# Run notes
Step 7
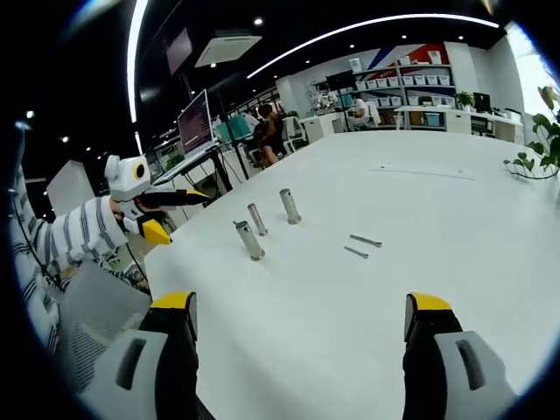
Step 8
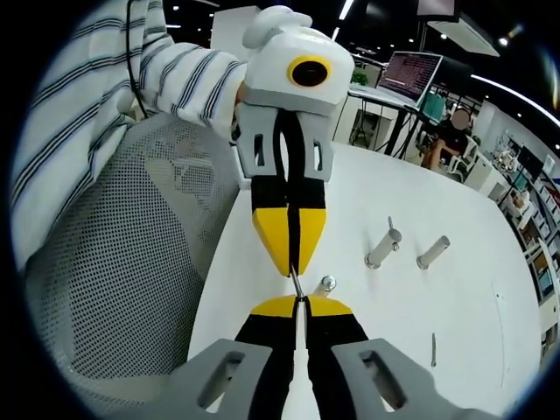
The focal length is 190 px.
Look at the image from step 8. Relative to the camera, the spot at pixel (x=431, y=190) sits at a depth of seventeen inches.
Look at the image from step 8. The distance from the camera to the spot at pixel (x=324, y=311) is three inches.
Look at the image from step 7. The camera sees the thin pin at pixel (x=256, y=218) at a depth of thirteen inches.
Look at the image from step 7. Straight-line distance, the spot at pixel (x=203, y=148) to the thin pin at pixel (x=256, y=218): twenty-two inches.
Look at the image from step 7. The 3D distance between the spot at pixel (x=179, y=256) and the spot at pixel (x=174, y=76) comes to one hundred seventy-one inches.
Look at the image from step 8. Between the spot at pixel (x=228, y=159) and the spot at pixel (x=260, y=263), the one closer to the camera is the spot at pixel (x=260, y=263).
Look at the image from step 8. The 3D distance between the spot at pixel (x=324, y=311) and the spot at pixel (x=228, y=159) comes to eleven inches.
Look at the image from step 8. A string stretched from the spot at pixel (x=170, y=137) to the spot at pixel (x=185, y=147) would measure one inch.
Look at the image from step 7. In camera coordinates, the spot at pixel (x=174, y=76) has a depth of ninety-nine inches.
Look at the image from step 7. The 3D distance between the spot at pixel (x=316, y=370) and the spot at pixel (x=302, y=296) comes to four inches.
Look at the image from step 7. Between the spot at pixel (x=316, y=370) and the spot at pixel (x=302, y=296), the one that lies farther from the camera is the spot at pixel (x=302, y=296).
